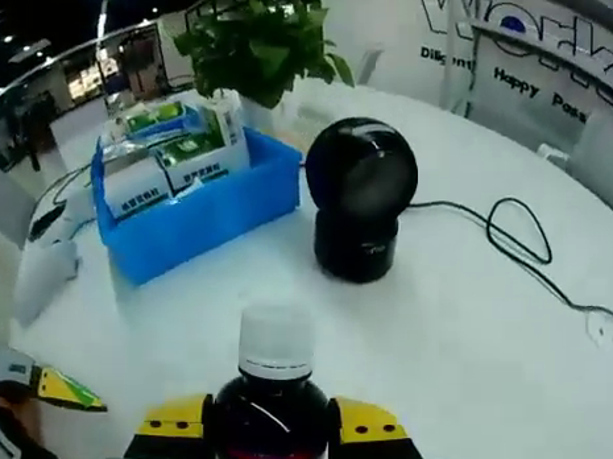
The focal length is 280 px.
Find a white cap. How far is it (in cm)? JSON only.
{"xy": [277, 334], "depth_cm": 9.1}
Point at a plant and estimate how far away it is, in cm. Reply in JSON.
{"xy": [253, 50], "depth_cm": 37.1}
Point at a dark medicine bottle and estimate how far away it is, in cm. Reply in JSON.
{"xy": [268, 428], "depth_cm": 8.3}
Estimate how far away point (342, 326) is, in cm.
22.5
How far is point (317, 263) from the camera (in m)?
0.279
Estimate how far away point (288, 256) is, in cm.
28.8
